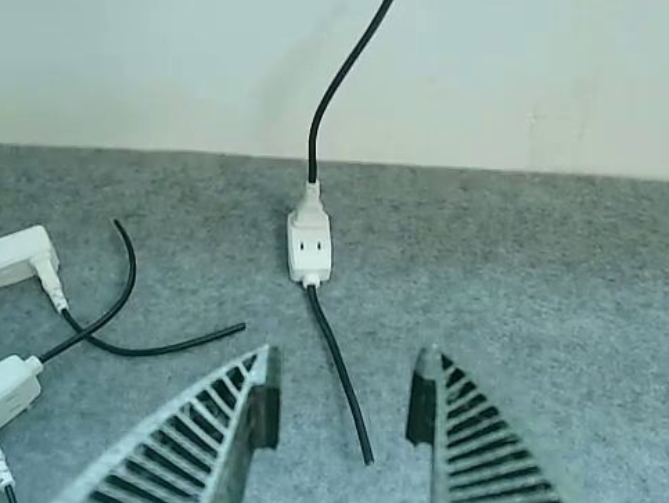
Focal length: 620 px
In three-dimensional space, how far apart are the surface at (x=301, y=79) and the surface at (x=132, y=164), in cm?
roughly 16.0 cm
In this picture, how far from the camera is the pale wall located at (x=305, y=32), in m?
roughly 0.444 m
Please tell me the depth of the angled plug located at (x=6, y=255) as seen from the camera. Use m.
roughly 0.422 m
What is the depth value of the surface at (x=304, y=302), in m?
roughly 0.448 m
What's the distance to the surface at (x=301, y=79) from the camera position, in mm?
roughly 477 mm
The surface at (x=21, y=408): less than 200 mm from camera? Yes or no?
no
